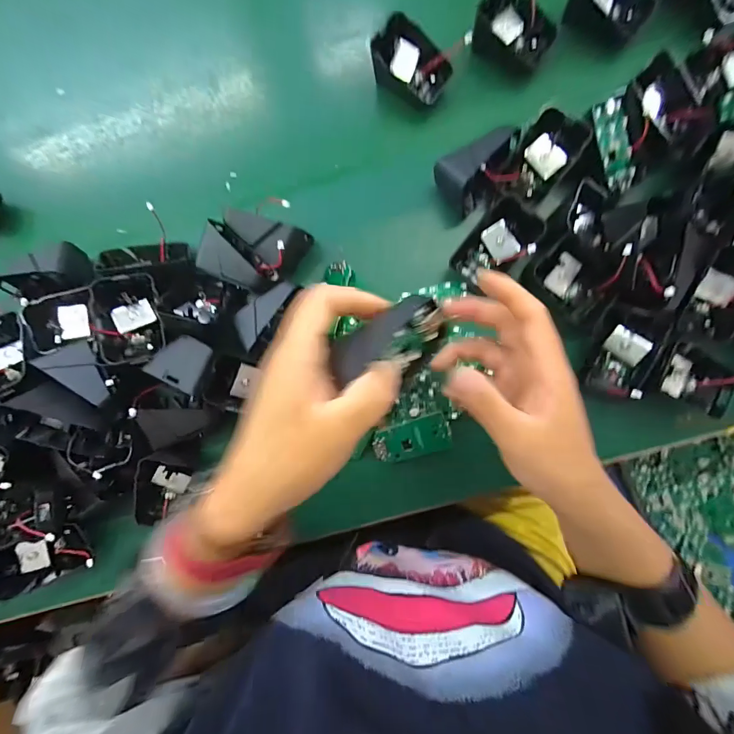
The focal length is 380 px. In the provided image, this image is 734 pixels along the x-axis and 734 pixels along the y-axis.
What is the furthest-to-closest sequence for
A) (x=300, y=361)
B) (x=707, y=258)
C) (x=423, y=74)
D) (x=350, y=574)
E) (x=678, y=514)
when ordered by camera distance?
1. (x=678, y=514)
2. (x=423, y=74)
3. (x=707, y=258)
4. (x=350, y=574)
5. (x=300, y=361)

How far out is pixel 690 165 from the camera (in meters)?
0.292

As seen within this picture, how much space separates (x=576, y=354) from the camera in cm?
31.3

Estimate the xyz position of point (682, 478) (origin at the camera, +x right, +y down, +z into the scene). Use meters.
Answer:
(0.487, 0.173, 0.585)

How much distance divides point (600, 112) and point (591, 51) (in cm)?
12.1

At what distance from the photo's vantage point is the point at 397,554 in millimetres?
290

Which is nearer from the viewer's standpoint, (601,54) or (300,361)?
(300,361)

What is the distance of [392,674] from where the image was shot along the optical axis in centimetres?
18.1

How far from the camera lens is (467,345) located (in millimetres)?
264

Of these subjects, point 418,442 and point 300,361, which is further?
point 418,442

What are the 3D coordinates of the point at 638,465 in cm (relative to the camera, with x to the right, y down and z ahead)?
(41.8, 15.3, 58.4)

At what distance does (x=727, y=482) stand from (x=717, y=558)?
116mm

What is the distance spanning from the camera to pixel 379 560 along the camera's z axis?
0.273 meters

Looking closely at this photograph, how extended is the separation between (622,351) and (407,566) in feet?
0.758

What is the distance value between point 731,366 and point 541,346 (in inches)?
7.46

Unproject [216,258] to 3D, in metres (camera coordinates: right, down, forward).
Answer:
(-0.120, -0.086, 0.303)

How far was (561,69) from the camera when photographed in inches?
13.80

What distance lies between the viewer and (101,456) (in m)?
0.300

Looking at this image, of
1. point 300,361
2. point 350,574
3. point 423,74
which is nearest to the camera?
point 300,361

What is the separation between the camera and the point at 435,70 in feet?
1.079

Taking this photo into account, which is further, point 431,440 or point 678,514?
point 678,514

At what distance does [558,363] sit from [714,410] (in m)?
0.187

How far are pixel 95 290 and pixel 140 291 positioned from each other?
30 millimetres
